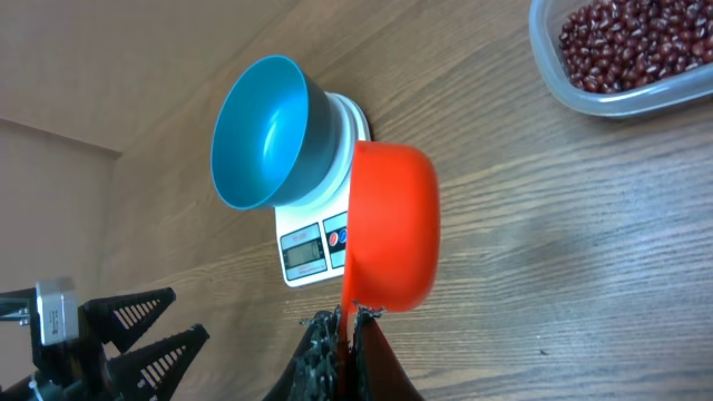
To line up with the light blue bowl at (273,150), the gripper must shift left.
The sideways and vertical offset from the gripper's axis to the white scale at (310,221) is 5.2 cm to the left and 12.5 cm down.
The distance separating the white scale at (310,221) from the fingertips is 32.5 cm.
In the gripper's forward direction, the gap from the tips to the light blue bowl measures 36.3 cm.
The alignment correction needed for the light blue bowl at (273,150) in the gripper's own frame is 10.2 cm to the left and 6.2 cm down.
